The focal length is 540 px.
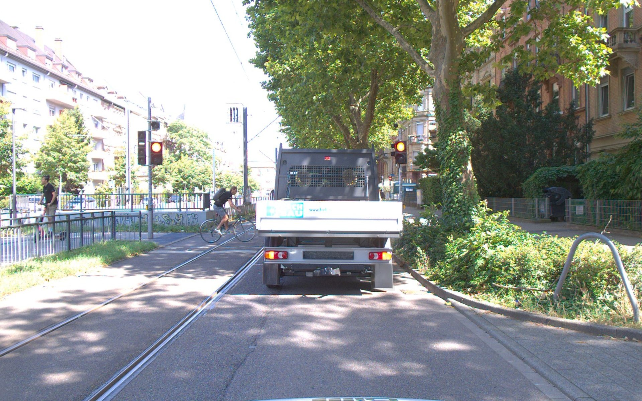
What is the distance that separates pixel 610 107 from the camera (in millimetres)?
27896

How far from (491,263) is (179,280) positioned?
5.25 metres

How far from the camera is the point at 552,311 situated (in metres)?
6.38

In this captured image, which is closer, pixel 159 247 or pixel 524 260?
pixel 524 260

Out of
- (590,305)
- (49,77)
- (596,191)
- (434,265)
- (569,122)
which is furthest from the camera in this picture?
(49,77)

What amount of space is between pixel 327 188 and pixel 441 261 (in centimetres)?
252

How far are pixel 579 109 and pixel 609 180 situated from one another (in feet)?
46.6

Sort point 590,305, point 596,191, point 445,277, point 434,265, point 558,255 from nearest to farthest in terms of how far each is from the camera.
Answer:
1. point 590,305
2. point 558,255
3. point 445,277
4. point 434,265
5. point 596,191

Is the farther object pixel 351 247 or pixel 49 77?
pixel 49 77

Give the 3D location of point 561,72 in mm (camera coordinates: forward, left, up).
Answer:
(13593, -5929, 2997)

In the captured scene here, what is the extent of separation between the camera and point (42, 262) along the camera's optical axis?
35.5 ft

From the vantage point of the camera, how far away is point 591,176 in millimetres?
18756

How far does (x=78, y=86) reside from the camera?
71.4 metres

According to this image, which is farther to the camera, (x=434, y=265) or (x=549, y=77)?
(x=549, y=77)

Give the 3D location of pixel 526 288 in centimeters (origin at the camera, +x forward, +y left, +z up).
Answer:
(718, -267, -116)

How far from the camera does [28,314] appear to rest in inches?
274

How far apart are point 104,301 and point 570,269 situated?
629 cm

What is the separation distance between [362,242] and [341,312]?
155 centimetres

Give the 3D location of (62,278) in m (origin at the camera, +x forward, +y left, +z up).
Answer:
(9.58, 4.68, -1.38)

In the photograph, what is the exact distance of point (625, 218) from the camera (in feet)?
60.4

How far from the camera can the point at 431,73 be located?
14.2 meters

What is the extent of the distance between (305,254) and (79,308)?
3196 mm

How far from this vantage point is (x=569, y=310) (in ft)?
20.6
